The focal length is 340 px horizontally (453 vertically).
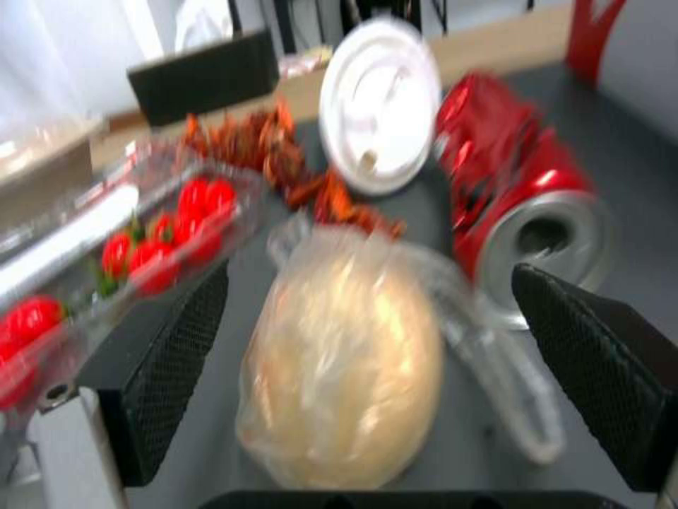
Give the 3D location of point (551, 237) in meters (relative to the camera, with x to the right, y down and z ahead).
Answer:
(0.090, -0.006, 0.145)

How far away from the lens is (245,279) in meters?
0.24

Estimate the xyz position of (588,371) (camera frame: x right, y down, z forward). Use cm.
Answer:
(6.2, 2.2, 8.6)

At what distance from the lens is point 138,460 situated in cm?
7.2

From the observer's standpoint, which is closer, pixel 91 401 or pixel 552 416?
pixel 91 401

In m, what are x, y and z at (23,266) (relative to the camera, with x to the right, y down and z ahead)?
(-0.265, 0.006, 0.284)

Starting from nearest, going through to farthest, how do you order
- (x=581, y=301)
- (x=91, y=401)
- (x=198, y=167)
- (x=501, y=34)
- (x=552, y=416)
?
1. (x=91, y=401)
2. (x=581, y=301)
3. (x=552, y=416)
4. (x=198, y=167)
5. (x=501, y=34)

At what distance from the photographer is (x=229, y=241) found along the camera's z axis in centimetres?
26.3

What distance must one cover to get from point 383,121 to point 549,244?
0.452 ft

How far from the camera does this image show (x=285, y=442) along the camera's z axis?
113mm

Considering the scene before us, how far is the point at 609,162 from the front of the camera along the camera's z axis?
0.23 m

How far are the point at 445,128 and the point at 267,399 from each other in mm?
187

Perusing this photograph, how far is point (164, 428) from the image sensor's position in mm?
81

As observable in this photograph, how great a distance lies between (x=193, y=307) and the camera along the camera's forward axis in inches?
3.73

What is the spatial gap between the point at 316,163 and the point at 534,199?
0.765 ft

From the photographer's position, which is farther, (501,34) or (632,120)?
(501,34)

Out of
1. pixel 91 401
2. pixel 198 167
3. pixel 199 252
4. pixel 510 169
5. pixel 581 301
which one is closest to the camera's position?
pixel 91 401

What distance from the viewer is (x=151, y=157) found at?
1.211ft

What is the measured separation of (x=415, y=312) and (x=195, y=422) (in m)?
0.12

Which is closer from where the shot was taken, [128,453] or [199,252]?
[128,453]

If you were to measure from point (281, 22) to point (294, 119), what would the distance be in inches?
35.57

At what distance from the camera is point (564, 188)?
0.436ft
